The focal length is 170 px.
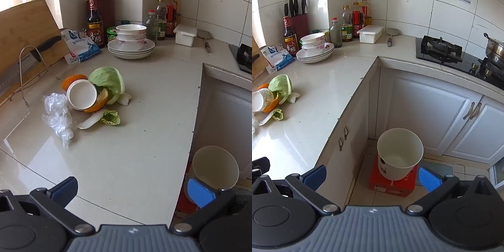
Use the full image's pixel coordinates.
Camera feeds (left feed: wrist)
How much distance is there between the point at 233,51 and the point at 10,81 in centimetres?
106.0

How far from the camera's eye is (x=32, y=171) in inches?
11.03

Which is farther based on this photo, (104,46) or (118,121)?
(104,46)

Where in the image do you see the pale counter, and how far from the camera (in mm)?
(131, 149), 314 mm

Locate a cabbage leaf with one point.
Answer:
(110,81)

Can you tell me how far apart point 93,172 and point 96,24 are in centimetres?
61.2

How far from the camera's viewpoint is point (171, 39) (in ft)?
2.655

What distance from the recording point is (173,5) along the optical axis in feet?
2.346

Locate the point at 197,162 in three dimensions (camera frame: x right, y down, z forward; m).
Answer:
(0.372, 0.183, 0.809)

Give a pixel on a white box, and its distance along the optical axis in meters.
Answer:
(185, 34), 0.696 meters

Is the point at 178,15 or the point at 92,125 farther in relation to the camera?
the point at 178,15

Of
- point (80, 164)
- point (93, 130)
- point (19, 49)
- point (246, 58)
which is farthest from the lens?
point (246, 58)

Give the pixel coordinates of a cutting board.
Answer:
[3, 51]

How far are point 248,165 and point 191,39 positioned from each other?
86.1 cm

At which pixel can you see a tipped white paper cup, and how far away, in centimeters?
[81, 95], 31.2 centimeters

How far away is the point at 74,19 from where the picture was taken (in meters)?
0.630

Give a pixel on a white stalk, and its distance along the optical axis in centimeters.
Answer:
(93, 120), 35.3 centimeters

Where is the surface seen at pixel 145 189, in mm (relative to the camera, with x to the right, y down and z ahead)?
(32, 101, 257)

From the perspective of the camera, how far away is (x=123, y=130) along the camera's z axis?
1.146ft

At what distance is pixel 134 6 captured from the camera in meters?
0.650

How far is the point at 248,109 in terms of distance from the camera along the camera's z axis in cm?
67.5

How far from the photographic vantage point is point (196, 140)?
978 mm

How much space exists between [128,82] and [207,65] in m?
0.367
